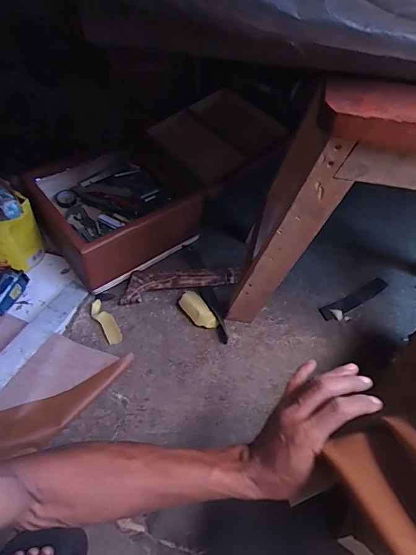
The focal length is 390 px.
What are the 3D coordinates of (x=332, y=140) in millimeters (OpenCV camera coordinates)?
(139, -153, 432)

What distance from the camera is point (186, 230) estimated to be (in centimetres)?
86.3

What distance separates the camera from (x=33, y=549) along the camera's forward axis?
0.537 metres

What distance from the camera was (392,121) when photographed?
390mm

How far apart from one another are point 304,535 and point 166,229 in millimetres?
579

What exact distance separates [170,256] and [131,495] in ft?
1.812

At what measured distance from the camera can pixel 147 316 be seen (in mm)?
791

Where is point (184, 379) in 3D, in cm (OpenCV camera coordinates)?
(-4.3, 18.7, 71.5)

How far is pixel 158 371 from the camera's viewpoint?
28.41 inches

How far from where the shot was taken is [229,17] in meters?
0.404

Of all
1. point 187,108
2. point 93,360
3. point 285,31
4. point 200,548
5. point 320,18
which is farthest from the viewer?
point 187,108

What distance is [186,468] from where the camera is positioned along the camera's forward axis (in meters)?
0.403

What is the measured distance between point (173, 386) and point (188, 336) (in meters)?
0.102

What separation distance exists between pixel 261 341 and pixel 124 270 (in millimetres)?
316

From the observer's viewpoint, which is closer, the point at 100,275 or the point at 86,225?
the point at 100,275

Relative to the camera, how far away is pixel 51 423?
0.648 metres

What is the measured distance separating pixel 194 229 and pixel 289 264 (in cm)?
32.6

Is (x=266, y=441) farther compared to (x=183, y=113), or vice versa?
(x=183, y=113)

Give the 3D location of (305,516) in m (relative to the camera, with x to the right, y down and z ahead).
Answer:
(0.145, 0.357, 0.579)

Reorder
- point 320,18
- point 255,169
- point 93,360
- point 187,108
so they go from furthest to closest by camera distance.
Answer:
point 187,108 > point 255,169 > point 93,360 > point 320,18

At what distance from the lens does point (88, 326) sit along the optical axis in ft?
2.529

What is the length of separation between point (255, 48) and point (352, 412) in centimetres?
39.5

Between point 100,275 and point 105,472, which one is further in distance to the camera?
point 100,275
